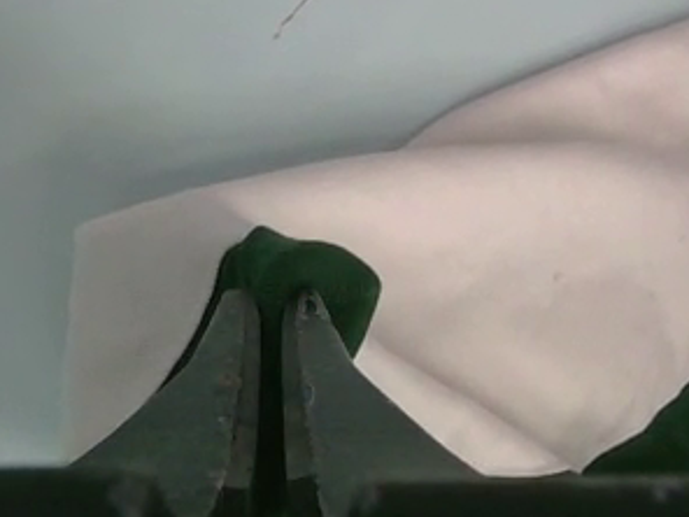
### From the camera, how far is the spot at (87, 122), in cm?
23.6 cm or so.

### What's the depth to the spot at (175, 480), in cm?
Approximately 7.6 cm.

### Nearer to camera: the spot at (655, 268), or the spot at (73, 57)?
The spot at (73, 57), I think.

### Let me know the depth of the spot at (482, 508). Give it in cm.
3.5 cm or so.

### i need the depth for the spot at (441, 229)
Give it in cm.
About 29.3 cm from the camera.

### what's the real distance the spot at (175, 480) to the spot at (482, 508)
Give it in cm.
approx 4.6 cm

